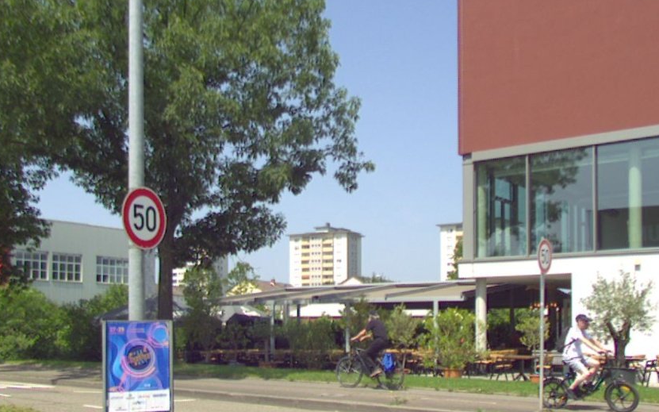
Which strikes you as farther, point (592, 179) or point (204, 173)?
point (592, 179)

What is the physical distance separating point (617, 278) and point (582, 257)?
3.85 ft

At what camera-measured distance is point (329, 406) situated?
15637mm

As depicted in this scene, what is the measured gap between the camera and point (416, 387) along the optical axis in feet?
56.6

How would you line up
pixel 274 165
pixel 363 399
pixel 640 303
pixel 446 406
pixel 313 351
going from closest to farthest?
pixel 446 406, pixel 363 399, pixel 640 303, pixel 274 165, pixel 313 351

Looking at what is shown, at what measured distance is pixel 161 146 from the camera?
2302 cm

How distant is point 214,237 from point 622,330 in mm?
12353

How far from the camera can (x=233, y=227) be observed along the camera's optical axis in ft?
79.5

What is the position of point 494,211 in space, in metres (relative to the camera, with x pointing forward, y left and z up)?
(32.60, -6.49, -0.29)

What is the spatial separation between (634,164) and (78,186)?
18763 millimetres

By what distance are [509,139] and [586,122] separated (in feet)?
7.83

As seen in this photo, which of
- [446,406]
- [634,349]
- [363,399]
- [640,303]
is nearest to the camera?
[446,406]

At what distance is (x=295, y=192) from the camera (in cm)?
2297

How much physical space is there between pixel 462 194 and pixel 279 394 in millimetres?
12283

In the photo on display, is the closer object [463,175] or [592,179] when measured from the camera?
[592,179]

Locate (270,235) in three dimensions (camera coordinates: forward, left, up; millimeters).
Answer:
(26197, 1994, -950)

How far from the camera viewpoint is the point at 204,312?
93.5 feet

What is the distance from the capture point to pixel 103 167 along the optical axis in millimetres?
23861

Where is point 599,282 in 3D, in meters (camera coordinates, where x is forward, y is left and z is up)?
(20.72, -6.76, -1.92)

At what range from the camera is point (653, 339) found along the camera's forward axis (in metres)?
23.4

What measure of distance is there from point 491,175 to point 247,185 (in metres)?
10.1

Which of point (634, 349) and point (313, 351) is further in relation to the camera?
point (313, 351)

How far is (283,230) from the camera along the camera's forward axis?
2607cm
